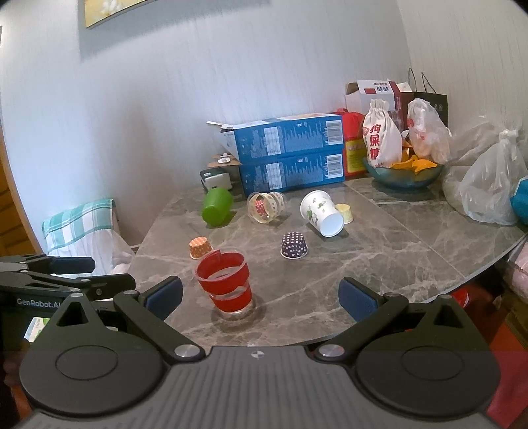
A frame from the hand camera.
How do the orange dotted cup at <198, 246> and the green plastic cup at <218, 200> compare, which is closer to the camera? The orange dotted cup
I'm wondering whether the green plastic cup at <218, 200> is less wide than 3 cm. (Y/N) N
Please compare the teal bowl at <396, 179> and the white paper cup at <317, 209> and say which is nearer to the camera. The white paper cup
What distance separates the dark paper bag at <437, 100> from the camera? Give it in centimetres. Around 70.0 cm
